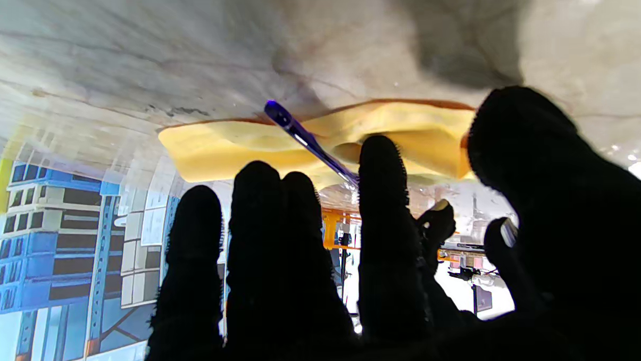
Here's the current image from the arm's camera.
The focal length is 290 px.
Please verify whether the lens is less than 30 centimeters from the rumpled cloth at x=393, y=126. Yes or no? Yes
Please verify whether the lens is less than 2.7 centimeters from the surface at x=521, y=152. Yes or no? No
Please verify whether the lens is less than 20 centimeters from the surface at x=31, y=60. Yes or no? Yes
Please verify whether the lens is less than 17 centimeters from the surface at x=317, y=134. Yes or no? Yes
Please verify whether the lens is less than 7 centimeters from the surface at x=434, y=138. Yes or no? No
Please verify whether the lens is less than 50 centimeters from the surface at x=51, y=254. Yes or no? Yes
